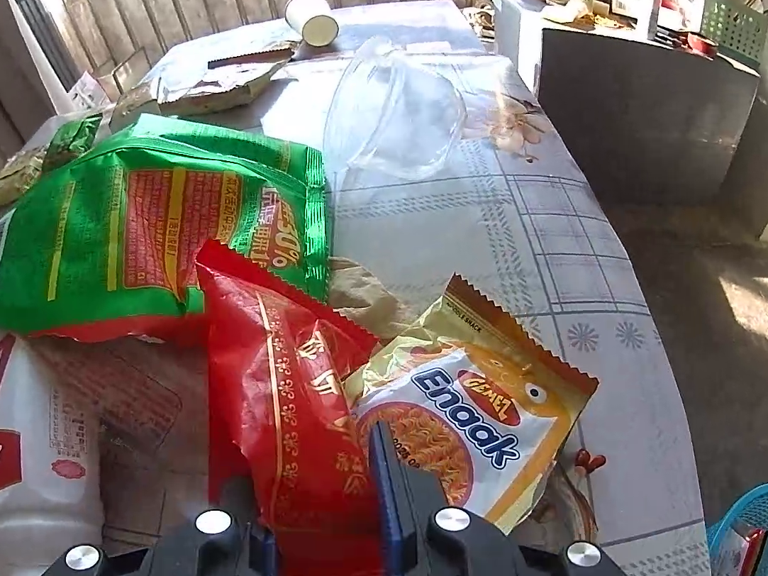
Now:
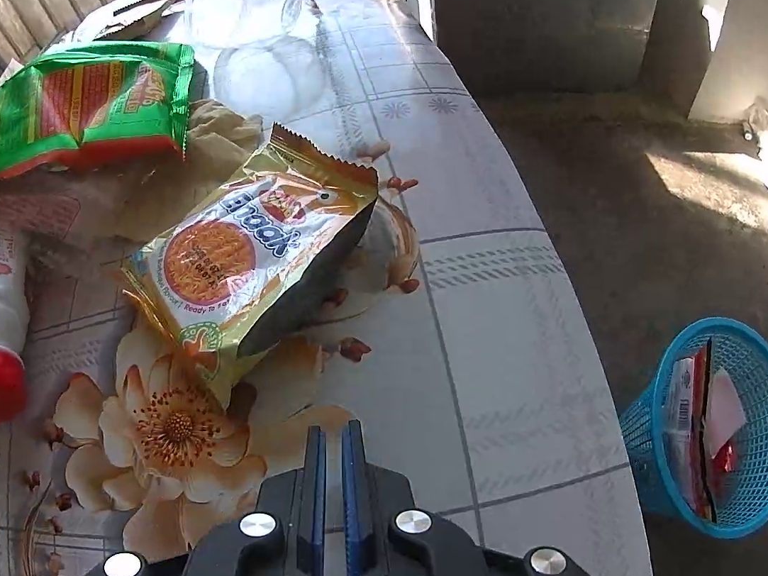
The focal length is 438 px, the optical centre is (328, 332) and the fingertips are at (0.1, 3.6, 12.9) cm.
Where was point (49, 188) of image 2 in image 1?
[138, 363]
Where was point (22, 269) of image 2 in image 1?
[97, 464]
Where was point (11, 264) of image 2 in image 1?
[83, 461]
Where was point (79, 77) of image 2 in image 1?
[178, 186]
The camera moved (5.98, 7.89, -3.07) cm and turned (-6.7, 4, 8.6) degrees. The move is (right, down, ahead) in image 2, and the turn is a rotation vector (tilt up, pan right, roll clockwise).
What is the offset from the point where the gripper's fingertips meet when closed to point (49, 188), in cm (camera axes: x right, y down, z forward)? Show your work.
Match in image 1: (138, 363)
Lens distortion: too large to triangulate
Estimated depth ≈ 17.8 cm
Right of the camera ≈ -14.0 cm
Down from the camera ≈ -7.2 cm
Offset = (right, down, depth) − fingertips = (-14.0, -7.2, 17.8) − (0.1, 3.6, 12.9) = (-14.1, -10.8, 4.9) cm
Between the fingers? no
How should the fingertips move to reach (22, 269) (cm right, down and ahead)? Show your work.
Match in image 1: (97, 464)
Lens distortion: too large to triangulate
Estimated depth ≈ 17.7 cm
Right of the camera ≈ -15.2 cm
Down from the camera ≈ -3.1 cm
Offset = (right, down, depth) − fingertips = (-15.2, -3.1, 17.7) − (0.1, 3.6, 12.9) = (-15.3, -6.7, 4.8) cm
Between the fingers? no
